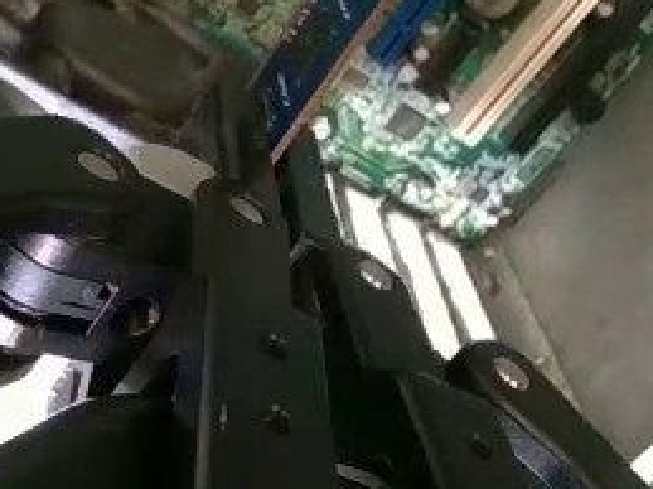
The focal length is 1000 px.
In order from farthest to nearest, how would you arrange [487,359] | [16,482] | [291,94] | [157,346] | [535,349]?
[535,349], [291,94], [487,359], [157,346], [16,482]

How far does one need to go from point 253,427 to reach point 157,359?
0.069 ft

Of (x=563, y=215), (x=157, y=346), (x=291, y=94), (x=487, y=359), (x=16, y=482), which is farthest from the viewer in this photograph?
(x=563, y=215)

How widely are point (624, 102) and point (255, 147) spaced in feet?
0.82

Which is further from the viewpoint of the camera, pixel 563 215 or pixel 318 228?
pixel 563 215

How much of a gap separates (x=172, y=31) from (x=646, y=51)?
17.8 centimetres

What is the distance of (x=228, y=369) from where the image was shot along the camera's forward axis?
0.09 metres

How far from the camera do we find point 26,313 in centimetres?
10.4

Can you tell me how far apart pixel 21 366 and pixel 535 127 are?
0.28m

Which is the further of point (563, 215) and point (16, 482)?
point (563, 215)

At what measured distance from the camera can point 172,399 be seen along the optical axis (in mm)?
90

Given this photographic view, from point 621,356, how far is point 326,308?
210 millimetres

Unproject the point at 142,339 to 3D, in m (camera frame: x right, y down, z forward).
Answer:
(-0.021, 0.011, 0.114)

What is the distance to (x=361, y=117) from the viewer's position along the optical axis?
1.176ft

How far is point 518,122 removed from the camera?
14.30 inches

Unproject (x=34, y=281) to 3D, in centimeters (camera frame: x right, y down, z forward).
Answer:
(-3.1, 0.4, 10.3)

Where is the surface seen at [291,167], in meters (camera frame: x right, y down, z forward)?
(-0.005, -0.011, 0.146)

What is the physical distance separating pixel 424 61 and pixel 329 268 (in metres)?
0.24

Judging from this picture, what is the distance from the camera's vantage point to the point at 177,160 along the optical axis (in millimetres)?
132

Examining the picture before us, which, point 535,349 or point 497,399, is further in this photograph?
point 535,349

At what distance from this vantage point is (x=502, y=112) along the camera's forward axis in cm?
36.2

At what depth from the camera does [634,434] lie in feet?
0.95

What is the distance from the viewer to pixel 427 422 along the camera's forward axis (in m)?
0.09
